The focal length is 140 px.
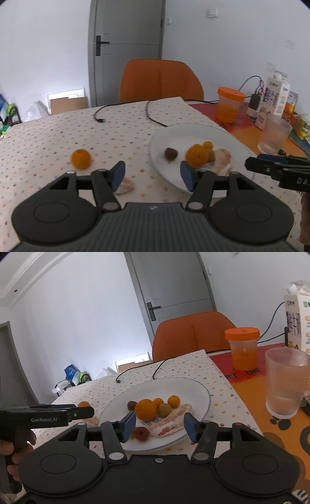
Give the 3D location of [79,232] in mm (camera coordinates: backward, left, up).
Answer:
(-39, 28, -39)

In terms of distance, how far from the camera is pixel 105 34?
125.6 centimetres

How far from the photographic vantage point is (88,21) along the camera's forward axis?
1.108 metres

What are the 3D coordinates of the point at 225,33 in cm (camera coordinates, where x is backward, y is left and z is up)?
(-77.0, -51.6, 69.5)

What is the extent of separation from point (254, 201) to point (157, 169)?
0.541 feet

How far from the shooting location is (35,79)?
1.139 meters

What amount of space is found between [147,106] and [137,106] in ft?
0.121

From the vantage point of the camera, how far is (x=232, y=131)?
408 mm

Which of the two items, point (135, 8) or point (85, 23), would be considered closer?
point (85, 23)

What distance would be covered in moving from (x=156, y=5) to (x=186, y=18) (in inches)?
21.40

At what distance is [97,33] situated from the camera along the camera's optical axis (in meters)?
1.208

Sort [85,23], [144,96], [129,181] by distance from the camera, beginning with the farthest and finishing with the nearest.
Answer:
[85,23] → [144,96] → [129,181]

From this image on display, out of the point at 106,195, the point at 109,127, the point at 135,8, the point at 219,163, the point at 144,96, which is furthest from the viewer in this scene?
the point at 135,8

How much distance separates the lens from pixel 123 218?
50mm

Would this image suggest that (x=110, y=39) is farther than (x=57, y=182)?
Yes

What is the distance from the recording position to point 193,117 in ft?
1.528

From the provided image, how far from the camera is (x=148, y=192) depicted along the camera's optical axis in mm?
209

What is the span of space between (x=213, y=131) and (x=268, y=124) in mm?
158

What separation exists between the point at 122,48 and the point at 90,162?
1545 mm

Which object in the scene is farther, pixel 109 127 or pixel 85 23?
pixel 85 23

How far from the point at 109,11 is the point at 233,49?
4.317ft

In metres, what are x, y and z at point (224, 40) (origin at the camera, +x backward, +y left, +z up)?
(-0.808, -0.511, 0.641)

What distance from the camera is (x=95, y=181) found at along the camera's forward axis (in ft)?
0.263
